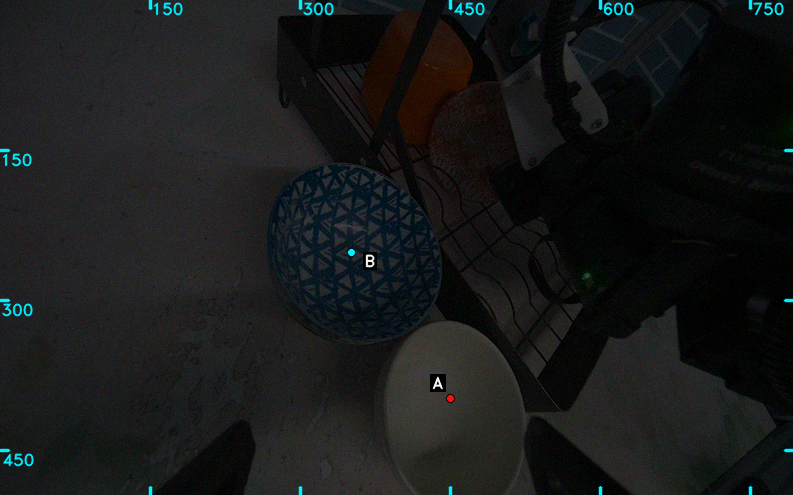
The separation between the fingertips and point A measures 161 millimeters.
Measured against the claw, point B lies left.
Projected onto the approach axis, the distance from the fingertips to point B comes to 149 millimeters.
